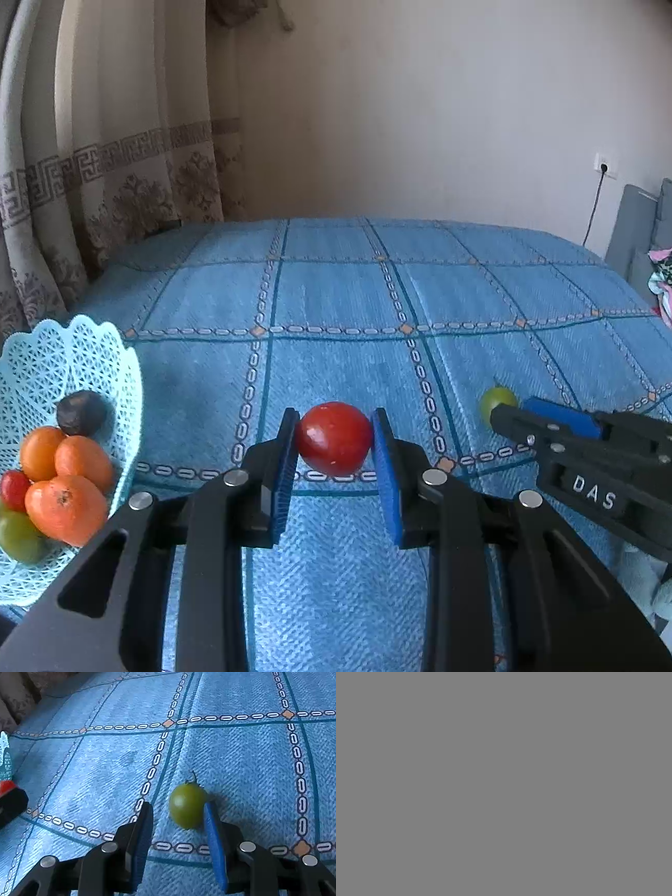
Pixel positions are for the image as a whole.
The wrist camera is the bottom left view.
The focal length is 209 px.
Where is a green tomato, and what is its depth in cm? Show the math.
Location: (188, 806)
Endpoints: (172, 821), (205, 790)
Apparent size = √((205 - 172)² + (821 - 790)²) = 45 px
True size ≈ 2.9 cm
Depth = focal length · true size / apparent size = 209 · 2.9 / 45 = 13.5 cm
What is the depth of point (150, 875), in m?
0.123
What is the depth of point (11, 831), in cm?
17.8
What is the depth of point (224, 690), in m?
0.234
